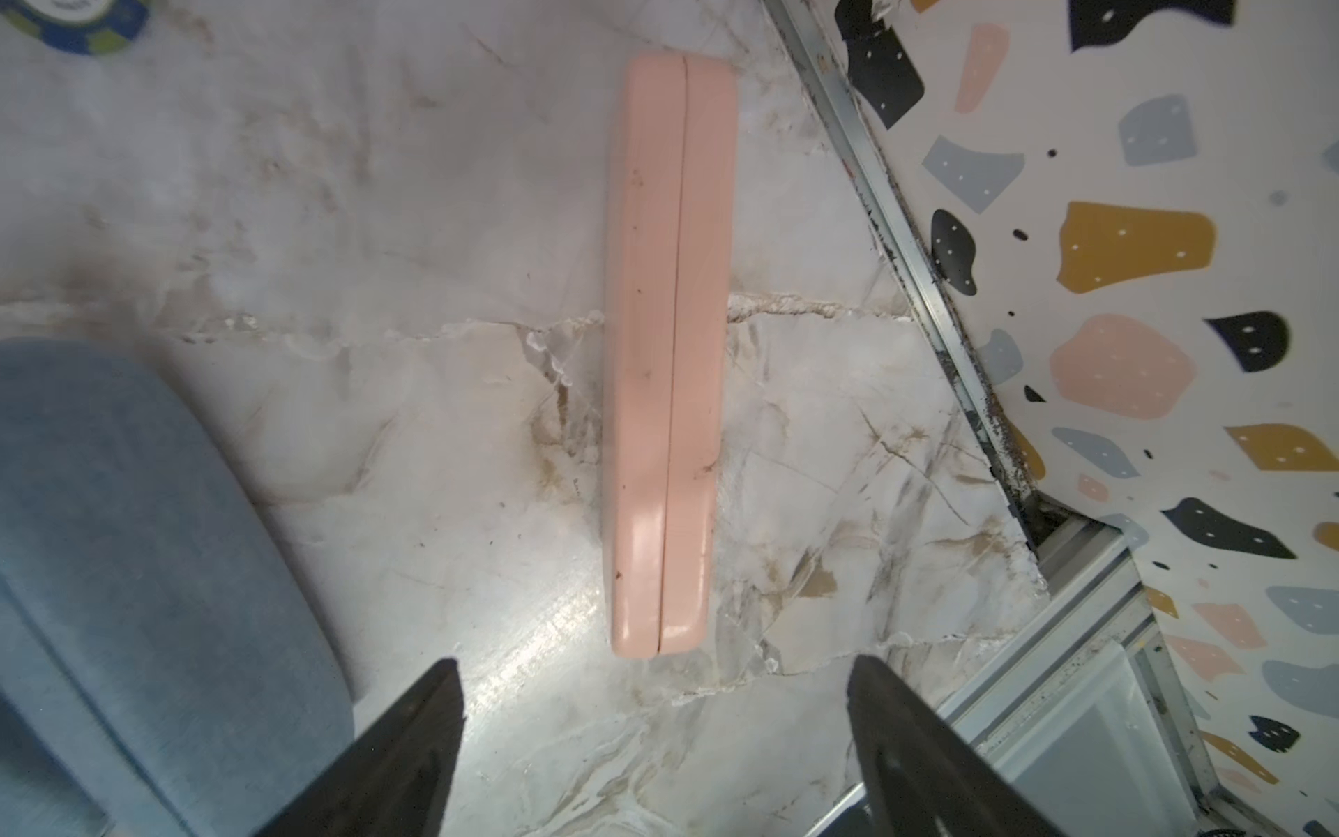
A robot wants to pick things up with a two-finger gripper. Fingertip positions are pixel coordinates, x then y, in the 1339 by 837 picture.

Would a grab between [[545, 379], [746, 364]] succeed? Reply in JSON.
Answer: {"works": true}

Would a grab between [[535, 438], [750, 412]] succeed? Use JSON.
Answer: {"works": true}

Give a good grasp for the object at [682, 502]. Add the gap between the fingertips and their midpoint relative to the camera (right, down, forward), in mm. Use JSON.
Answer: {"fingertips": [[568, 373], [726, 375]], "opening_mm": 54, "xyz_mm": [-3, -13, 158]}

